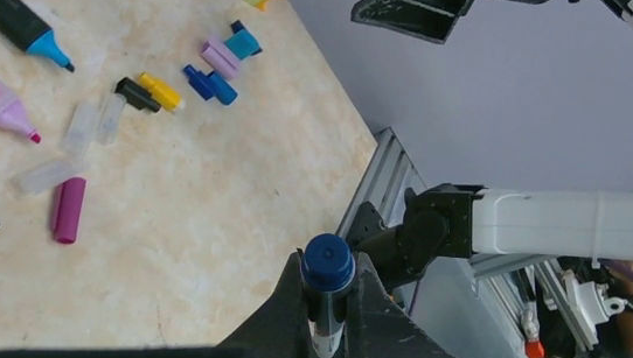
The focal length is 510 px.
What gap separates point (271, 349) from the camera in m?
0.079

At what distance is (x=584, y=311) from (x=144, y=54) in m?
1.343

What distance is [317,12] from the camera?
0.749m

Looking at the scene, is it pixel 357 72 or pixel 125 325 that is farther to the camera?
pixel 357 72

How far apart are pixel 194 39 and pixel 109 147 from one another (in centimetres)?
17.4

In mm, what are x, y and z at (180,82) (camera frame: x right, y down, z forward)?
(-118, -84, 445)

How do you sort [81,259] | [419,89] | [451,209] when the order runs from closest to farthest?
[81,259] → [451,209] → [419,89]

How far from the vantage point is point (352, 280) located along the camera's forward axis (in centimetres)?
11.1

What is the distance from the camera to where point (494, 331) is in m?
0.847

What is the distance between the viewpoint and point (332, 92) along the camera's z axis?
69.5 centimetres

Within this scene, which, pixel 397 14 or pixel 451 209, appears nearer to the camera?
pixel 397 14

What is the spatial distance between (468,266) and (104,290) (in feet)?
2.236

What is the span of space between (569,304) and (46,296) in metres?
1.361

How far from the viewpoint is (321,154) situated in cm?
60.1

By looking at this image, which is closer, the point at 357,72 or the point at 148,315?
the point at 148,315

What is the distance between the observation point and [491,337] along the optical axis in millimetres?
822

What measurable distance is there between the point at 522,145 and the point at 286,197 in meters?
0.433

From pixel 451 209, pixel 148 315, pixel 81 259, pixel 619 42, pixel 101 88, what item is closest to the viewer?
pixel 81 259

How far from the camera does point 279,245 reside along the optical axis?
46.8cm

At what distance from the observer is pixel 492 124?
2.496 feet

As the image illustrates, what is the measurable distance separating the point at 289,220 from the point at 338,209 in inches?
3.98

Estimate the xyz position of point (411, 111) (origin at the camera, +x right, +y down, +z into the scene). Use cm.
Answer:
(14.9, -10.5, 78.9)

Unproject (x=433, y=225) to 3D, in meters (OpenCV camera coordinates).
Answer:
(0.111, 0.044, 0.473)
